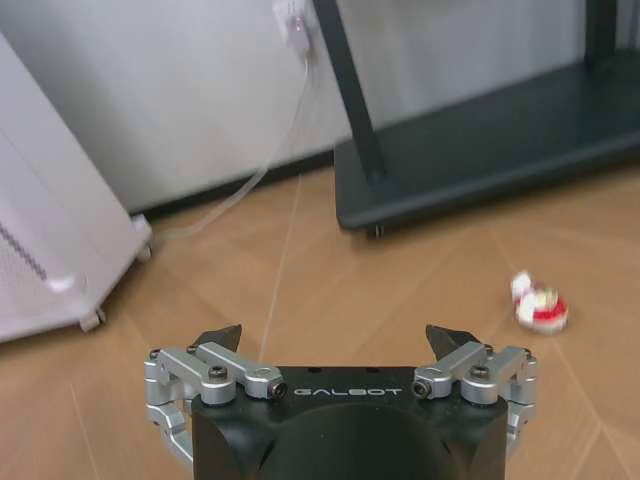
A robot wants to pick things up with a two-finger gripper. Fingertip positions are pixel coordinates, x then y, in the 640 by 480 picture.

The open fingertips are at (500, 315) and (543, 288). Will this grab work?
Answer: Yes

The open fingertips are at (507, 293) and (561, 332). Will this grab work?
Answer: Yes

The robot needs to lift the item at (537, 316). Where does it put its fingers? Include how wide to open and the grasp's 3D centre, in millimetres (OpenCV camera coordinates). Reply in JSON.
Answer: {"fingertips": [[506, 293], [570, 328]], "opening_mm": 89, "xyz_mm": [277, 83, 487]}

